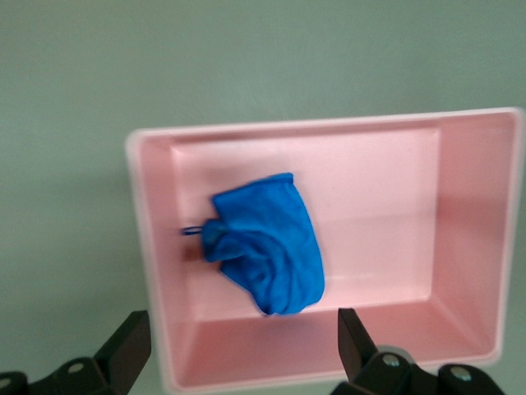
the bin @ (385, 189) distance from fingertips - 26 cm
